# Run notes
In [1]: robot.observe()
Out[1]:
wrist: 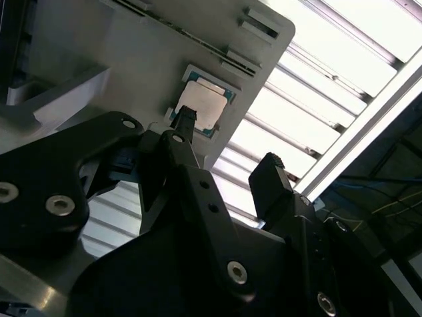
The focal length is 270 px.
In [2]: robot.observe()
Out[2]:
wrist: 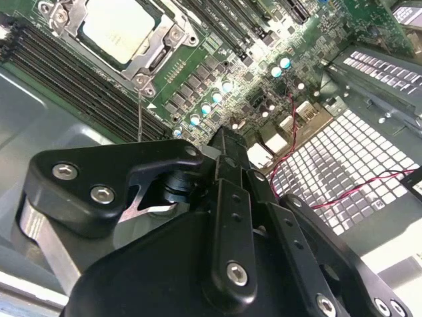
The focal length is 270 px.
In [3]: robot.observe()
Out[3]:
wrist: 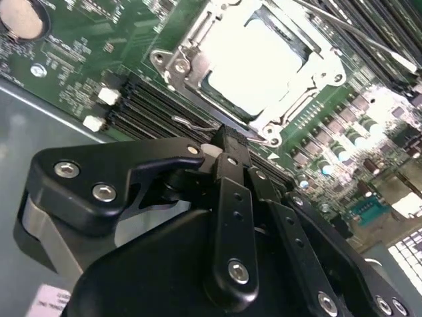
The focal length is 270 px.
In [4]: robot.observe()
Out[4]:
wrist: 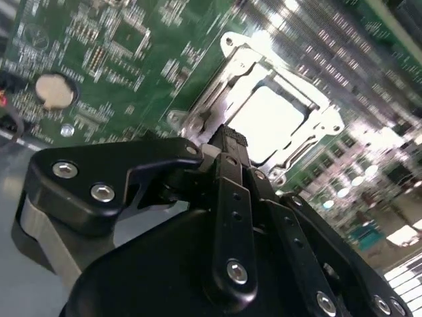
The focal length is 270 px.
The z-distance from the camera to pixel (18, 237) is 79 millimeters.
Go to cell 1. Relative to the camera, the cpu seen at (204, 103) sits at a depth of 258 millimeters.
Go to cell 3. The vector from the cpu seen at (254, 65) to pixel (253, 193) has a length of 77 millimeters.
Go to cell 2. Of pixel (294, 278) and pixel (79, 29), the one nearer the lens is pixel (294, 278).
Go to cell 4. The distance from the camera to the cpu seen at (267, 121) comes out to 167 millimeters.
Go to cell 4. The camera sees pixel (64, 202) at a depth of 66 millimeters.
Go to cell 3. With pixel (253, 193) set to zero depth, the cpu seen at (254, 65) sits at 36 millimeters.
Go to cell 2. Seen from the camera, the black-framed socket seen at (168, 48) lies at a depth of 206 millimeters.
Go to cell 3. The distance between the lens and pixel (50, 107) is 163 millimeters.
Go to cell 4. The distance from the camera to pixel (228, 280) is 61 millimeters.
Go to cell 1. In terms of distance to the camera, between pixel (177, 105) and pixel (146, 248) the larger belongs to pixel (177, 105).
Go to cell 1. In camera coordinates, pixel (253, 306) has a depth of 64 millimeters.
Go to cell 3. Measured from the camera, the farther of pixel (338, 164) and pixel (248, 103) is pixel (338, 164).
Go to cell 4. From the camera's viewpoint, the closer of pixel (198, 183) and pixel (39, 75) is pixel (198, 183).
